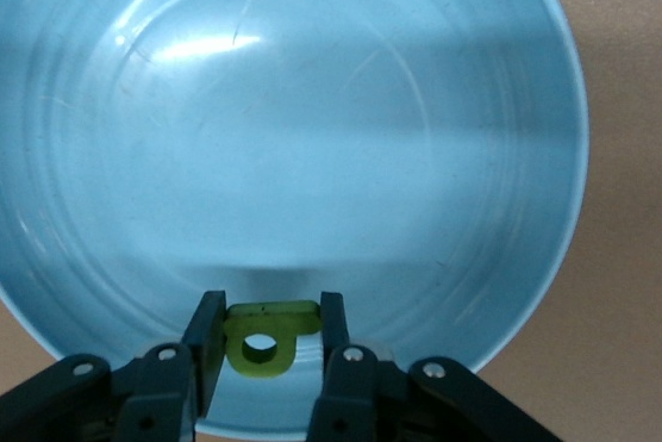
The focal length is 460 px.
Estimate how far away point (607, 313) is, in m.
0.18
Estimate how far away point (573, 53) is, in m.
0.13
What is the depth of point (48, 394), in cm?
9.9
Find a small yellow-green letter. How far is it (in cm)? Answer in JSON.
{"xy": [263, 334], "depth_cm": 15.0}
